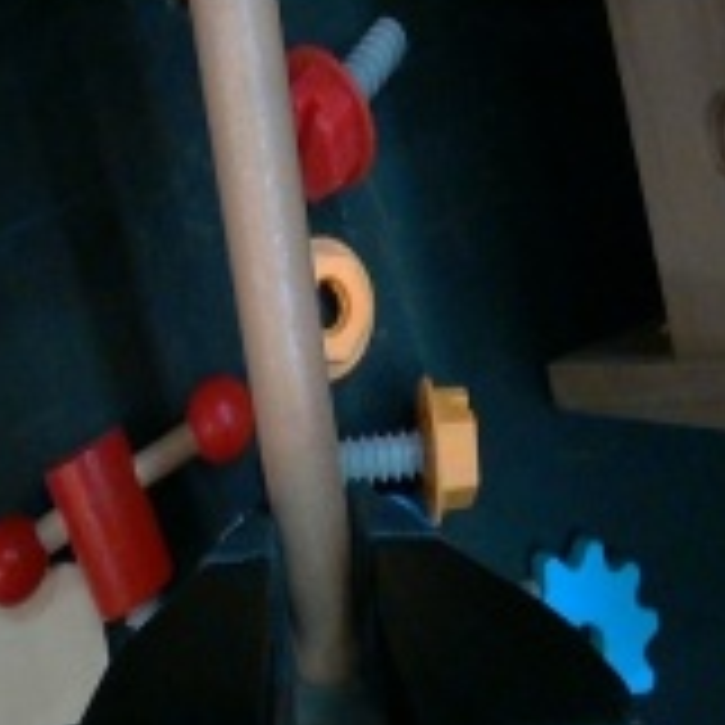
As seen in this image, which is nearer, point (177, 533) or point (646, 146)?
point (646, 146)

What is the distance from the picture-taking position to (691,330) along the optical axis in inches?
7.18

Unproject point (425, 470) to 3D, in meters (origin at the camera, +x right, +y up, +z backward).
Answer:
(0.019, -0.025, -0.223)

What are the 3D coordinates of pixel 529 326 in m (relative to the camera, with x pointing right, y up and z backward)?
(0.057, 0.009, -0.256)

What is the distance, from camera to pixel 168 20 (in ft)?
0.760

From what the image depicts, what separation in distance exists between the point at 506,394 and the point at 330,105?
10.1 centimetres

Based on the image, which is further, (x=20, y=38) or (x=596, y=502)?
(x=596, y=502)

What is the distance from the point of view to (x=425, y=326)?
24.6cm

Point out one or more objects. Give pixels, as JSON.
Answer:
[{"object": "handle", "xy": [245, 222]}]

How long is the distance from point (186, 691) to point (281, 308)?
2.14 inches

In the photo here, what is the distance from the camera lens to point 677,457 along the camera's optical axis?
0.270 m

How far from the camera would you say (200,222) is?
9.09 inches

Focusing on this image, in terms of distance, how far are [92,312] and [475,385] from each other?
0.425 feet

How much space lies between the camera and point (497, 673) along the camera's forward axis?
0.259 ft

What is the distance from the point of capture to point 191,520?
8.88 inches

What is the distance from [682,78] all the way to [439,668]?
128 mm

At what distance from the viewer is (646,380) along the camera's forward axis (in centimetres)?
19.9

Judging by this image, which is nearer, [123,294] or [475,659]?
[475,659]
